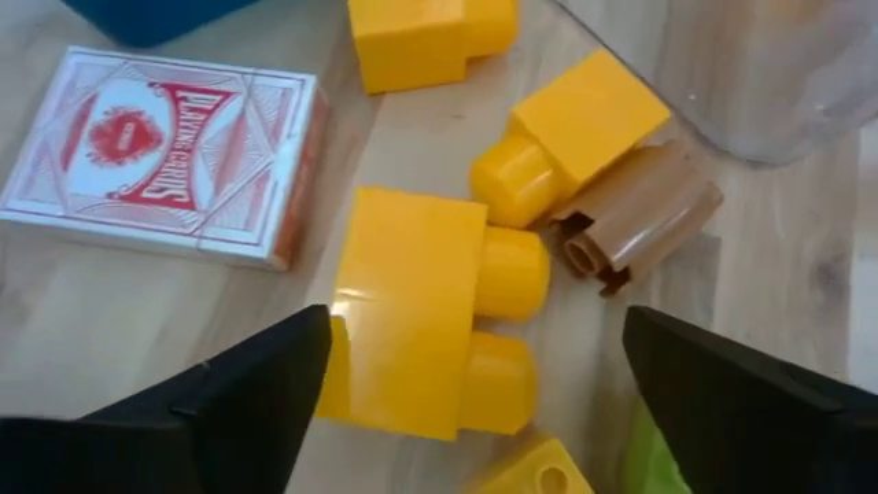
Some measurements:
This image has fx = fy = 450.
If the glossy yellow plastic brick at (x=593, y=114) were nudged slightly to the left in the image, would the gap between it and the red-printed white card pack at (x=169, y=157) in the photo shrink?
Yes
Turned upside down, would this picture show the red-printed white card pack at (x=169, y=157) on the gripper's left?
No
